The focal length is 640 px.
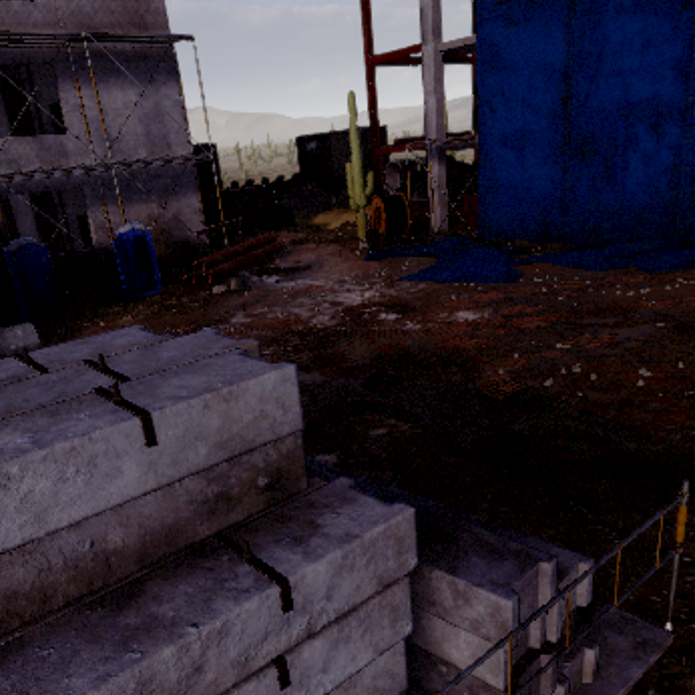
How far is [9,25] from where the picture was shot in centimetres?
2225

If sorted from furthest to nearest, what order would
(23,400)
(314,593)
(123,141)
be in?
(123,141), (23,400), (314,593)

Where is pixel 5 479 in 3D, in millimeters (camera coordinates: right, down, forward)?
(-1391, 546, 2544)

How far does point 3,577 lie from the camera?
8.51 feet

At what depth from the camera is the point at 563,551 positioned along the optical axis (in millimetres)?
4670

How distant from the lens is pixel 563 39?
2309 cm

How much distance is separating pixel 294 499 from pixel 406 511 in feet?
2.16

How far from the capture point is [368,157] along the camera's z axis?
42061 millimetres

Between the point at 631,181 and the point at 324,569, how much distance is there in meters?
22.5

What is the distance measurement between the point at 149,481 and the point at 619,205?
22921mm

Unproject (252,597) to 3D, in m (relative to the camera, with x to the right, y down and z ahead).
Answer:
(-0.42, 1.12, 2.74)

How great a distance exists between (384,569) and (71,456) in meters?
1.65

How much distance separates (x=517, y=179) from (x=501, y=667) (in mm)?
23893

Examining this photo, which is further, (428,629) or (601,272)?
(601,272)

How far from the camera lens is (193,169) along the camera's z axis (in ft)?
89.5

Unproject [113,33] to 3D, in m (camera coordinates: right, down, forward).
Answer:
(-8.39, -11.02, 24.45)

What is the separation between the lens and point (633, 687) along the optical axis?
476 centimetres

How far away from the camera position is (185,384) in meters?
3.29

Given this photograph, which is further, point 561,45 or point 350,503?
point 561,45

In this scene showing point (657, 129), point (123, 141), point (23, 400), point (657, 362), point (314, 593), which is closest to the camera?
point (314, 593)

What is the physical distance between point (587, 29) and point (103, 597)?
2429cm

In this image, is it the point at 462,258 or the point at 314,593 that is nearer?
the point at 314,593

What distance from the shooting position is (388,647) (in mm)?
3345
